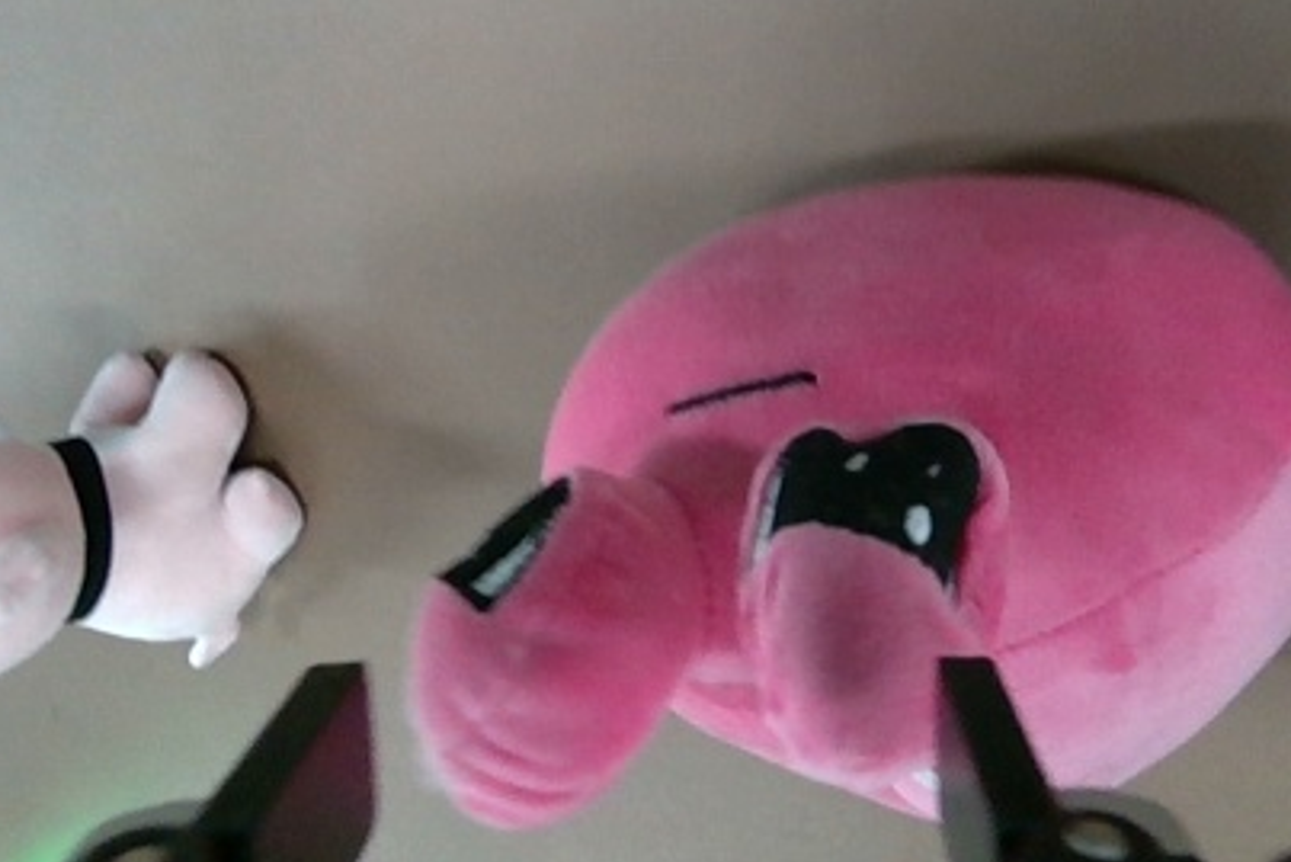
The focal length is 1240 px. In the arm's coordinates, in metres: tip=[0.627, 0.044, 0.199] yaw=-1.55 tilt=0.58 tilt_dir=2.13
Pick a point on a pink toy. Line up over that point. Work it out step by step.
Pink toy: pixel (1023, 421)
Spot straight below the gripper: (761, 574)
Gap right in the image ≈ 0.024 m
Gap up in the image ≈ 0.004 m
Image right, in the arm's axes = (cos(yaw), sin(yaw)) = (cos(-1.55), sin(-1.55)) = (0.021, -1.000)
Image up, in the arm's axes = (-sin(yaw), cos(yaw)) = (1.000, 0.021)
Move = gap right × image right + gap up × image up = 0.024 × (0.021, -1.000) + 0.004 × (1.000, 0.021) = (0.005, -0.024) m
Target = tip + move = (0.627, 0.044) + (0.005, -0.024) = (0.632, 0.020) m
Distance to move = √(0.005² + (-0.024)²) = 0.025 m
Lined up before the move (within 0.02 m)? 0.025 ≥ 0.02, so no
